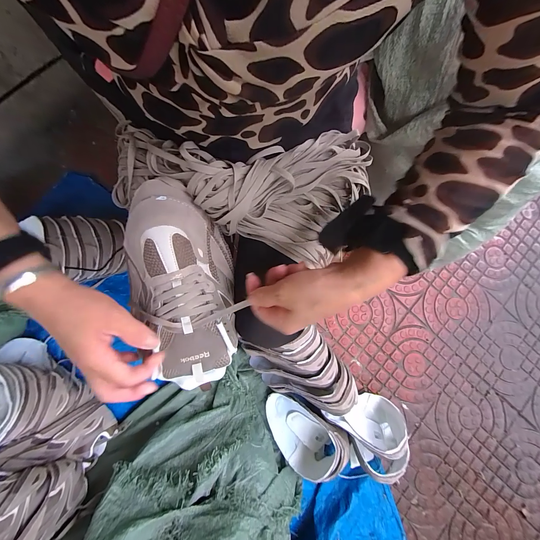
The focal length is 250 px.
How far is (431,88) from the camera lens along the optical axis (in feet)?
1.457

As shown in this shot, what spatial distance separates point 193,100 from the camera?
0.207 metres

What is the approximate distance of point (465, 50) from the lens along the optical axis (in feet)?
0.617

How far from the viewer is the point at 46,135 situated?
0.762 metres

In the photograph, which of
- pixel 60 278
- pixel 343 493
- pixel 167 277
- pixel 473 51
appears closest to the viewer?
pixel 473 51

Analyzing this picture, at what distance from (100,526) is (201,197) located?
2.179 feet

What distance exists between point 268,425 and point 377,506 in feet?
1.295

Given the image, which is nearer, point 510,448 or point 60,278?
point 60,278

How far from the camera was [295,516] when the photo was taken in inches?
24.28

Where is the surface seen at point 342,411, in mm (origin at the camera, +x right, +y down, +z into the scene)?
(190, 372, 651)

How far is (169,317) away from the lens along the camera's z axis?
29.3cm

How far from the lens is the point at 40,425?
1.920ft

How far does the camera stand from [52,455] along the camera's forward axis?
1.926 ft

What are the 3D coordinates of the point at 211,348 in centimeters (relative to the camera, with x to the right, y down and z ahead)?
(-7.1, 9.5, 30.1)

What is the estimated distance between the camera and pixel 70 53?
0.489m

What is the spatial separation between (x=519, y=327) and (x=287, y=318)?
1072 millimetres

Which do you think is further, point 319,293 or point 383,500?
point 383,500

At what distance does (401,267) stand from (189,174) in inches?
9.75

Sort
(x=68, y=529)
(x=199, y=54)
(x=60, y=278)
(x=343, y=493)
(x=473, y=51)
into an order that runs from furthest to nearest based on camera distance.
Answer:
(x=343, y=493)
(x=68, y=529)
(x=60, y=278)
(x=473, y=51)
(x=199, y=54)

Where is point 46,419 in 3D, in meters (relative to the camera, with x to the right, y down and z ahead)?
(-0.534, 0.357, 0.593)

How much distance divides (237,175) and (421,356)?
867 millimetres

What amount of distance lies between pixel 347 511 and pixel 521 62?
93.9 cm

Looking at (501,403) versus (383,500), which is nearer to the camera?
(383,500)
